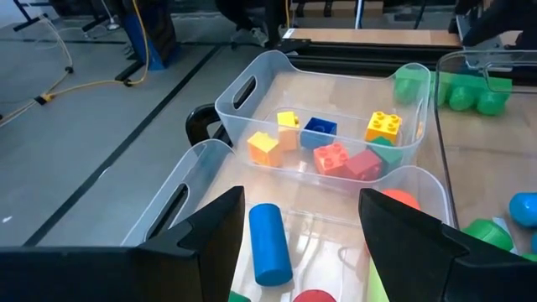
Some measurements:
the blue block near (273,271) grip opening (cm): 3
length (the blue block near (273,271)) (cm): 7
measured distance the yellow block near (384,122) to the blue block near (273,271) (cm): 21
distant one of the yellow block near (384,122), the blue block near (273,271): yellow block
